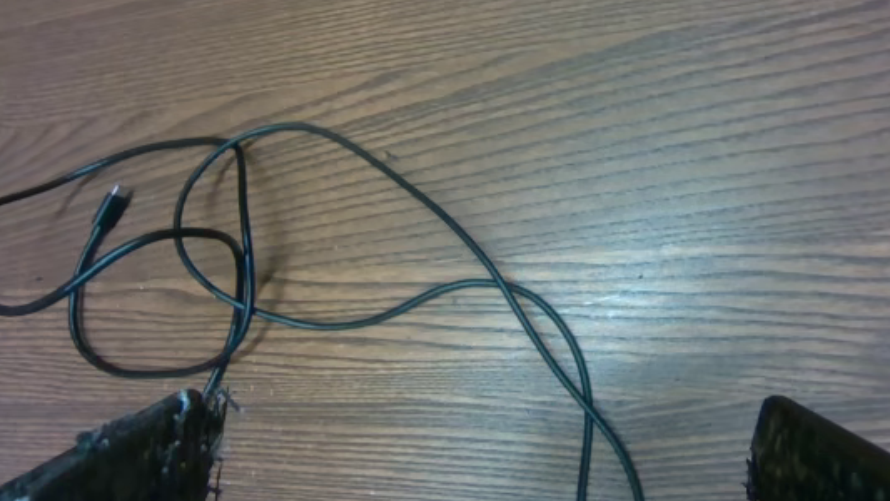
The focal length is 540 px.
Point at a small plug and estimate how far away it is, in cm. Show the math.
Location: (117, 199)
Edges: (101, 227), (125, 187)
Size in pixels = √((125 − 101)² + (227 − 187)²) = 47 px
True size ≈ 3.0 cm
Depth = focal length × true size ÷ size in pixels = 540 × 3.0 ÷ 47 = 34.5 cm
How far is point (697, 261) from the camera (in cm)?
26.4
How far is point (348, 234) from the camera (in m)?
0.31
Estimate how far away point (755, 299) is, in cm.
25.4
